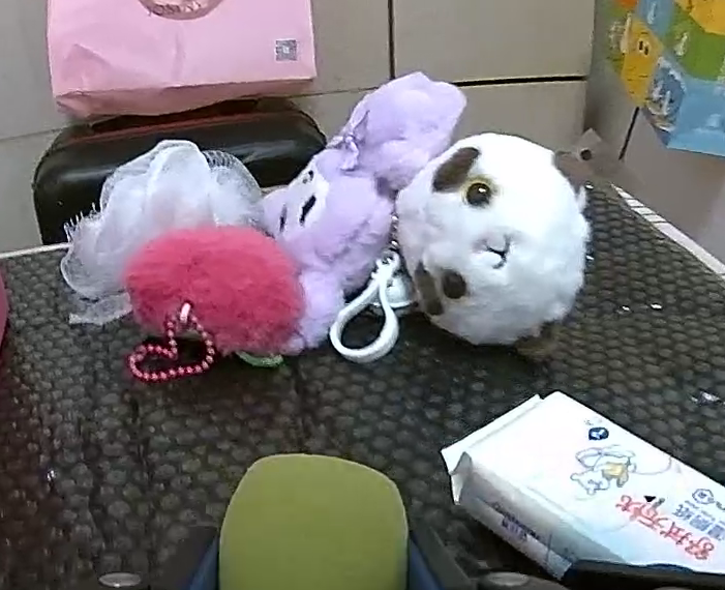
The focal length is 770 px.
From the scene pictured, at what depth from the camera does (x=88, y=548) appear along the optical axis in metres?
0.197

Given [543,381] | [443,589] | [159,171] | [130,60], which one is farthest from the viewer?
[130,60]

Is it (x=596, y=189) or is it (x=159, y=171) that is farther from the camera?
(x=596, y=189)

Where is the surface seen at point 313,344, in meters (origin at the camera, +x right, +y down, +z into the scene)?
(-0.018, 0.018, 0.279)

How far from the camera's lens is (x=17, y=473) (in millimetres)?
221

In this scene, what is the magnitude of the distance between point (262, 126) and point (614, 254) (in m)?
0.629

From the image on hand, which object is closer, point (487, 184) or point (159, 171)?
point (487, 184)

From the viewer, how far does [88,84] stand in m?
0.834

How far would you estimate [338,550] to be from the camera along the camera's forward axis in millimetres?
131

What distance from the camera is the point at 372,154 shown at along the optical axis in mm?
287

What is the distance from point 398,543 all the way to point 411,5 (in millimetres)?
1035

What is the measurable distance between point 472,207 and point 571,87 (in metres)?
1.051

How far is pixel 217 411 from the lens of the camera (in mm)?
252

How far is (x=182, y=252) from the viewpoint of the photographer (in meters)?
0.269

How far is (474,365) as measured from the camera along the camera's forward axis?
27.4 centimetres

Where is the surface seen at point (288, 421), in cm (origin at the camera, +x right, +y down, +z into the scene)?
(-2.4, 4.1, 24.8)

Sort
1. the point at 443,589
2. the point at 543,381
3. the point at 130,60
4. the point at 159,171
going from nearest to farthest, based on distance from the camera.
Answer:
the point at 443,589, the point at 543,381, the point at 159,171, the point at 130,60

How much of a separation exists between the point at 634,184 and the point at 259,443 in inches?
40.45

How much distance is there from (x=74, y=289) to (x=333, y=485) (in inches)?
7.79

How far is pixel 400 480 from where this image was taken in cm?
22.3

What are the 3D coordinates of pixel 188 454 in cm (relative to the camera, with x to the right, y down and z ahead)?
(-5.4, 4.9, 23.2)

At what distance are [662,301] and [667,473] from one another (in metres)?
0.150

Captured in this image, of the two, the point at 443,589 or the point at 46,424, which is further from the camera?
the point at 46,424
